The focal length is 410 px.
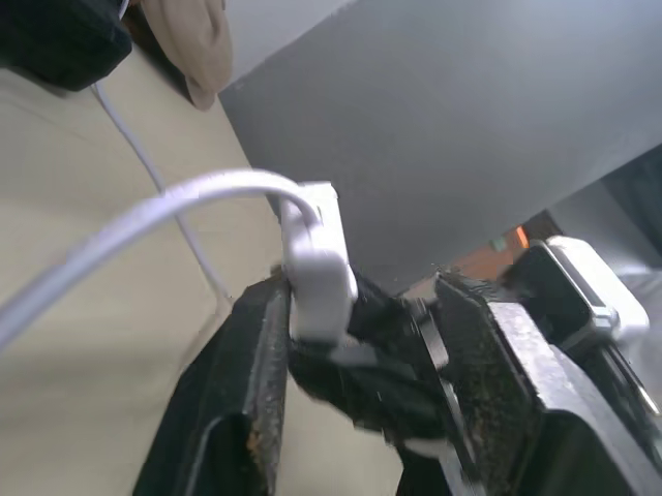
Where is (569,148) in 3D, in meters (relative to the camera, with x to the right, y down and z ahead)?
(0.518, -0.222, 0.877)

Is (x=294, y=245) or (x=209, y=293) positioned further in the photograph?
(x=209, y=293)

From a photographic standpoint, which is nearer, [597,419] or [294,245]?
[597,419]

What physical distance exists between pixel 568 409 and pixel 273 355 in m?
0.049

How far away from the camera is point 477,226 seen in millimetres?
945

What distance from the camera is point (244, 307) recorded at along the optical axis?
0.082 m

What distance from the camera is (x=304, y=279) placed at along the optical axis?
98 mm

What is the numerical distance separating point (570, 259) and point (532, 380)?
0.109 meters

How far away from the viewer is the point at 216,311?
0.350 metres

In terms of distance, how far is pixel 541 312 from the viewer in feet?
0.507

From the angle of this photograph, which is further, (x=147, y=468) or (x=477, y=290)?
(x=477, y=290)

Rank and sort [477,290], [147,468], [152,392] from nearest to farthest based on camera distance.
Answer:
[147,468], [477,290], [152,392]

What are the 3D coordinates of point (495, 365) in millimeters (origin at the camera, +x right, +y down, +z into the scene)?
(28, 20, 70)

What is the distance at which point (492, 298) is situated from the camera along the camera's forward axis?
0.266ft

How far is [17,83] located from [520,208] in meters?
0.917

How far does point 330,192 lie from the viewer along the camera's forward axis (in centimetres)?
10.9

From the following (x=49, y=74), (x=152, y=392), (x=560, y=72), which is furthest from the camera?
(x=560, y=72)

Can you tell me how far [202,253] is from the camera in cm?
38.3

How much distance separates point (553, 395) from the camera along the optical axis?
6.2 cm

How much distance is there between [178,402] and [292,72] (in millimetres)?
910

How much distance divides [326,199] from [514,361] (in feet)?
0.197

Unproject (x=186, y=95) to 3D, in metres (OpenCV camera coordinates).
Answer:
(-0.225, -0.242, 0.633)

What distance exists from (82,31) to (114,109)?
10.4 centimetres
